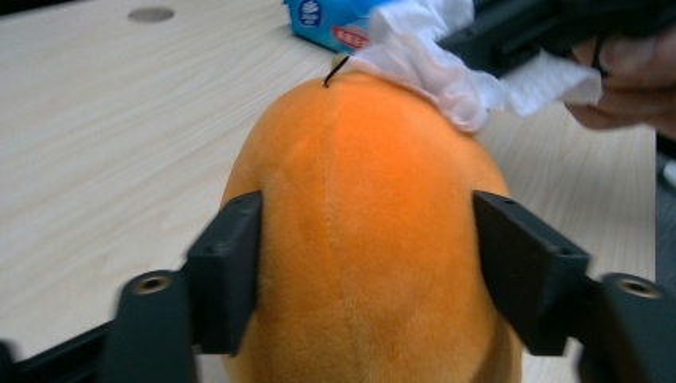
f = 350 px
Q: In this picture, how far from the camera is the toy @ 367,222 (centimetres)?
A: 7.7
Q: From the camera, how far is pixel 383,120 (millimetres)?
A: 88
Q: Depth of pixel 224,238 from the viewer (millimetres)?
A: 69
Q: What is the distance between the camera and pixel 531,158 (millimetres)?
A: 271
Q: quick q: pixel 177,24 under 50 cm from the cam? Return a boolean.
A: true
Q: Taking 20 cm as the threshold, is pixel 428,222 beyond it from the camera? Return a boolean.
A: false
